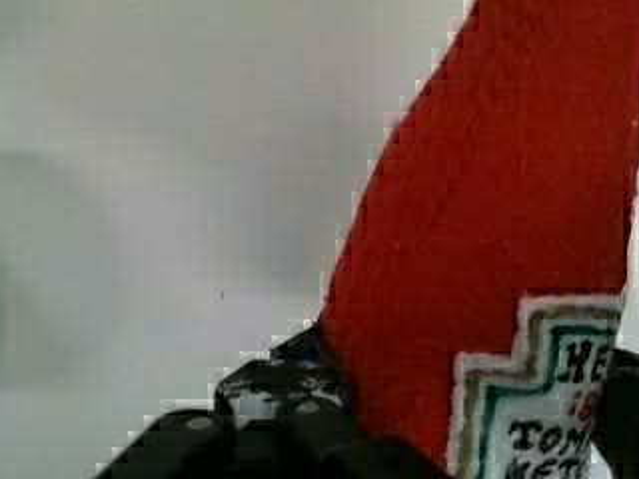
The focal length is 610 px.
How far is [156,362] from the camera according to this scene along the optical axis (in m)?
0.27

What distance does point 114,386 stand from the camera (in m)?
0.27

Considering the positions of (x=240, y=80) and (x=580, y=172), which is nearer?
(x=580, y=172)

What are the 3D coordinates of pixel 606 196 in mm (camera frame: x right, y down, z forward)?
(51, -8, 110)

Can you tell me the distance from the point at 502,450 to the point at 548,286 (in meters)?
0.03

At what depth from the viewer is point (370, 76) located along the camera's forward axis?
0.28 metres

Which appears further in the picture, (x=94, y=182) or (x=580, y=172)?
(x=94, y=182)

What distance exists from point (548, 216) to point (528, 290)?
0.045 feet

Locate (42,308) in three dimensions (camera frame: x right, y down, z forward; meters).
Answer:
(-0.119, 0.030, 0.267)

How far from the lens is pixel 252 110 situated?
275mm

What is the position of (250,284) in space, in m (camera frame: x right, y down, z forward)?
(-0.030, 0.020, 0.271)

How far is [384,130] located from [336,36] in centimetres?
4.7

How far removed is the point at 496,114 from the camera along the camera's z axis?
10.8 centimetres

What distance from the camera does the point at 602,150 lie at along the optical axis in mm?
109

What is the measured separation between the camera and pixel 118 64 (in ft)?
0.90

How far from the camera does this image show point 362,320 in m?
0.12

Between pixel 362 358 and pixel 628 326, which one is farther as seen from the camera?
pixel 628 326

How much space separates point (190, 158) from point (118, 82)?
0.05 m

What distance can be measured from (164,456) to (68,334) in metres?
0.19

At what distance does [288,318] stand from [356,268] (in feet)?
0.49

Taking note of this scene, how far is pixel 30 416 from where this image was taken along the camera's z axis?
10.37 inches
